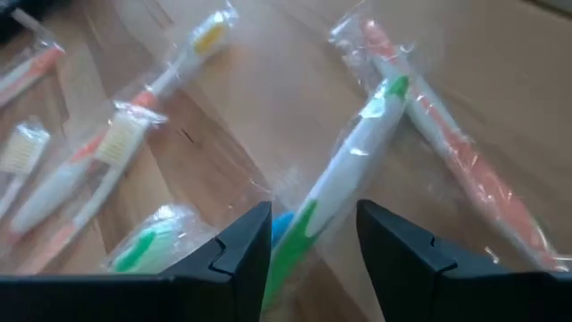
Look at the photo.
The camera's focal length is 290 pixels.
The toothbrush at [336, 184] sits 1.2cm from the gripper's fingertips.
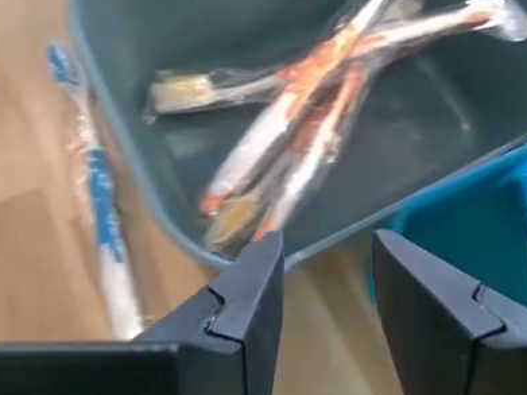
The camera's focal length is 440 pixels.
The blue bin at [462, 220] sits 14.8cm from the gripper's fingertips.
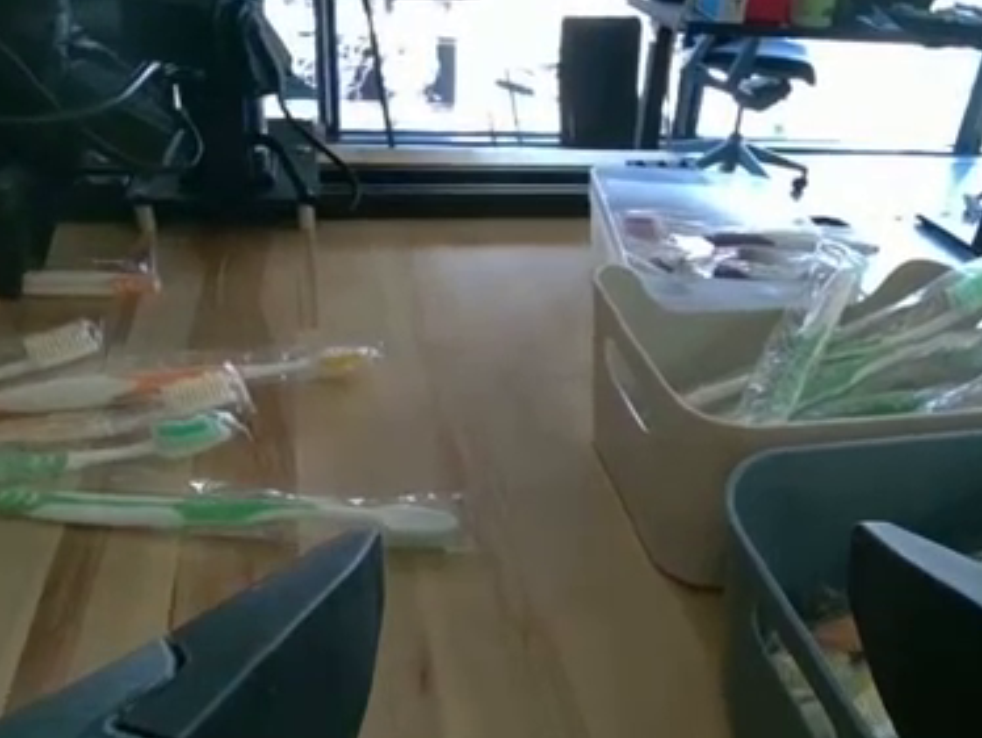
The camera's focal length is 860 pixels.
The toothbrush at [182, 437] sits 31.8cm from the gripper's fingertips.
